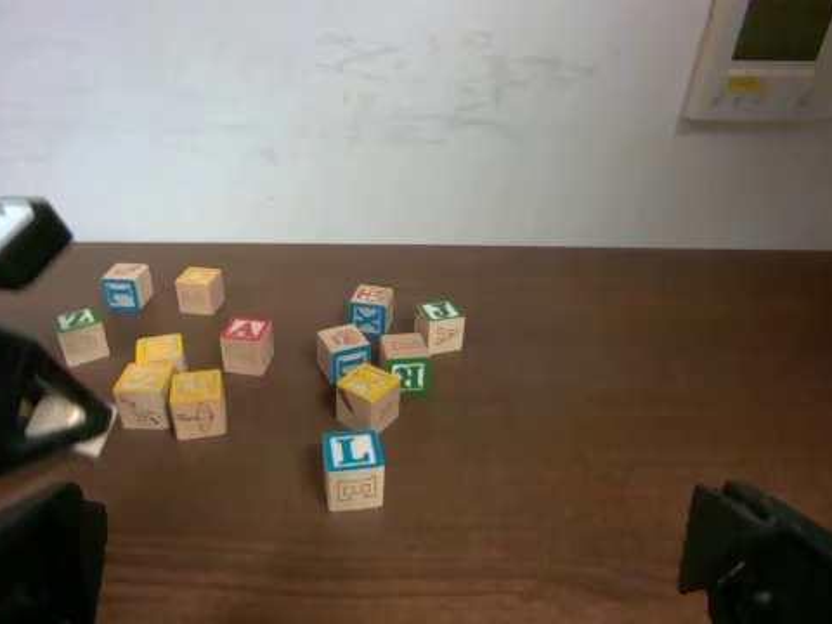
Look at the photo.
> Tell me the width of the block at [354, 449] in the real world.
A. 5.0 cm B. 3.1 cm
B.
